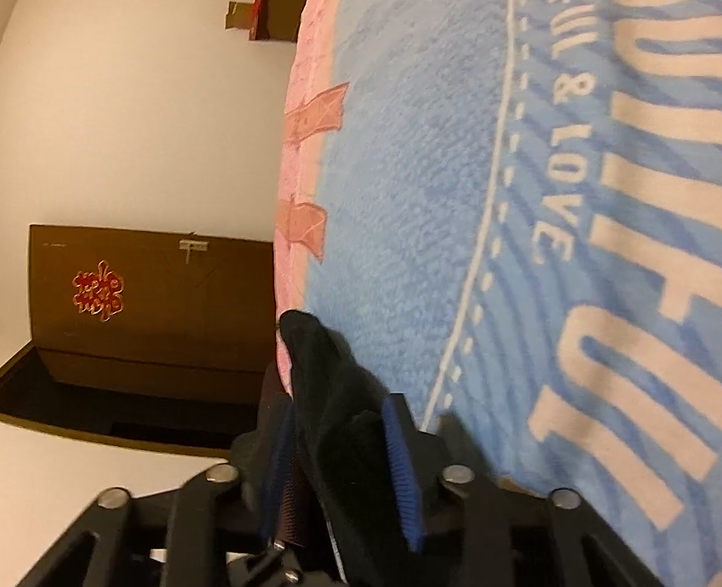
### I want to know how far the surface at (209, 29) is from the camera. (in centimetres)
Approximately 157.4 centimetres.

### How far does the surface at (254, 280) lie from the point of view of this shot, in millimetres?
The depth is 1953 millimetres.

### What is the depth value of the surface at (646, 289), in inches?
Its depth is about 2.3 inches.

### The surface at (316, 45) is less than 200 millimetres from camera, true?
No.

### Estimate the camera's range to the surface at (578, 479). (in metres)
0.066 metres or so.

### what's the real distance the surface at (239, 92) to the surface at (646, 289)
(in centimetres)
Approximately 216.2 centimetres.

